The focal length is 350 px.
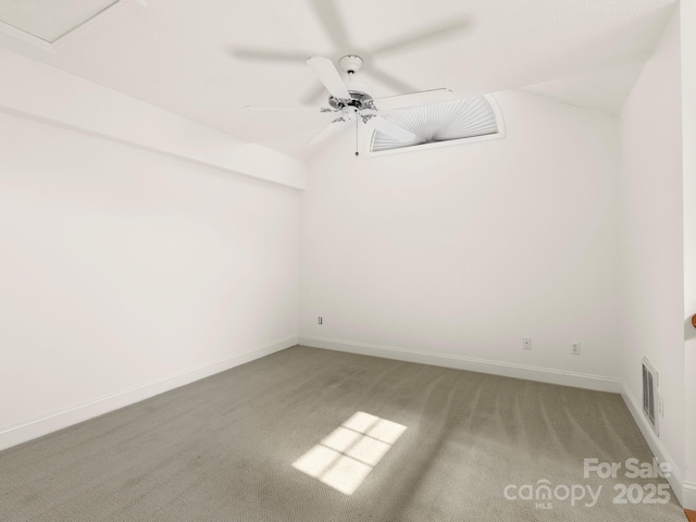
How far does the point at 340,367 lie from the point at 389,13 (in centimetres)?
344

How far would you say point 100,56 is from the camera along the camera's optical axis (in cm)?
237

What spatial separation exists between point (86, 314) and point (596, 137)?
15.8ft

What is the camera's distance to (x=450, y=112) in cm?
406

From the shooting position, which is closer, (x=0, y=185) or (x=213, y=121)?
(x=0, y=185)

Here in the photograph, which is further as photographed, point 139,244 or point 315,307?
point 315,307

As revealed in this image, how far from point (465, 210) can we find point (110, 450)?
3868 mm

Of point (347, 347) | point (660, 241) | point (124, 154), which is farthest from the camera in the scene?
point (347, 347)

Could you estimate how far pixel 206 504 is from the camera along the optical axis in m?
1.82

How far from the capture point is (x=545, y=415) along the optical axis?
2.83m

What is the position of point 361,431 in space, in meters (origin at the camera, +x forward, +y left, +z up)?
(2.61, -0.10, -1.28)

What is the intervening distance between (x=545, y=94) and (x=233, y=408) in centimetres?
417

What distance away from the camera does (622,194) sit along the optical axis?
3.14 m

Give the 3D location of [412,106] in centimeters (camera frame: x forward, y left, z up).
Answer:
(249, -46, 111)

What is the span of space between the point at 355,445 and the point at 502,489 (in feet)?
3.09

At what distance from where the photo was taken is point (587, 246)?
340 centimetres

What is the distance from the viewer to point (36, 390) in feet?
8.27

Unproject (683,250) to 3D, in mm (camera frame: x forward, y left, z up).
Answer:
(1790, -1732, 53)

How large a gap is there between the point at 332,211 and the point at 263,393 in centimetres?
260

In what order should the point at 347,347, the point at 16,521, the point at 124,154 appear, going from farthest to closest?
the point at 347,347, the point at 124,154, the point at 16,521

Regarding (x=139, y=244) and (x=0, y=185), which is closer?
(x=0, y=185)

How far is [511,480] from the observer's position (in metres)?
2.02

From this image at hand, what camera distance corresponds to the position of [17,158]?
8.01 ft
